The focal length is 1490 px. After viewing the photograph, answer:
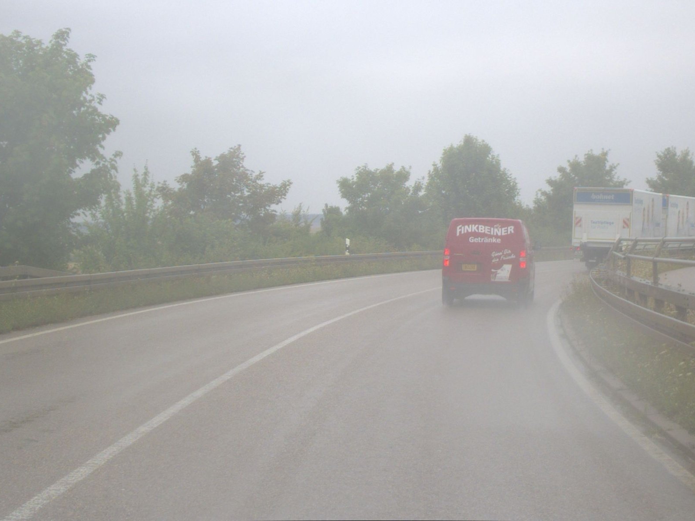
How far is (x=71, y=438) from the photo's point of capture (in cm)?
1113

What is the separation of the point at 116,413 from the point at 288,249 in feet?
131

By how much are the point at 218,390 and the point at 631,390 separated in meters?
3.97

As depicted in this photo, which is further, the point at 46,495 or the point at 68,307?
the point at 68,307

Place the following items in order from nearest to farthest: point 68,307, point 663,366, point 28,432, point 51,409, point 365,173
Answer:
point 28,432, point 51,409, point 663,366, point 68,307, point 365,173

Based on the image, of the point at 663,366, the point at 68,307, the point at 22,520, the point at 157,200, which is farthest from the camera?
the point at 157,200

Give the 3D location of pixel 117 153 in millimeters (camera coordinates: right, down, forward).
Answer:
(-5132, -2376, 33293)

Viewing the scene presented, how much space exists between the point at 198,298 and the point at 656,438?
21.2 m

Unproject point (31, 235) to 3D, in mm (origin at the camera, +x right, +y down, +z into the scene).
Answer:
(-6810, -545, 32157)

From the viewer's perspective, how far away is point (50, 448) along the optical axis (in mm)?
10534

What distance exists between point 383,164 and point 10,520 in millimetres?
61840

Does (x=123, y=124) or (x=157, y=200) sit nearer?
(x=123, y=124)

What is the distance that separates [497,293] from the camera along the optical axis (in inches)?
1214

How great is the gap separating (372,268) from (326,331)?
27825mm

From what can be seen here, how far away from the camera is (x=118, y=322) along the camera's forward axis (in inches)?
933

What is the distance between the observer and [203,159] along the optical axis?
51.5 meters

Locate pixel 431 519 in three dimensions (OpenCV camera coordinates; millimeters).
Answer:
(451, 1377, 7952)

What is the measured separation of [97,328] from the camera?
22637mm

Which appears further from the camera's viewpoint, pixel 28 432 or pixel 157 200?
pixel 157 200

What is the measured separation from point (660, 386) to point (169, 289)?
18.5 meters

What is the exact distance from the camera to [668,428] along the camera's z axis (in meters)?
11.6

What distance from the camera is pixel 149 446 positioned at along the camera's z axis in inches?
415

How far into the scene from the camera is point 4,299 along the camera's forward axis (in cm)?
2151
